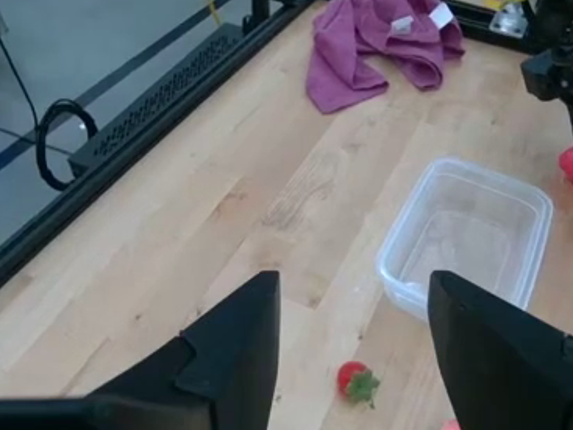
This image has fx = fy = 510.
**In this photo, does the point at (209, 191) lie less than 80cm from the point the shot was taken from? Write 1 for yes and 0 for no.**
1

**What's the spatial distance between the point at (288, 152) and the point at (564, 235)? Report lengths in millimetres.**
301mm

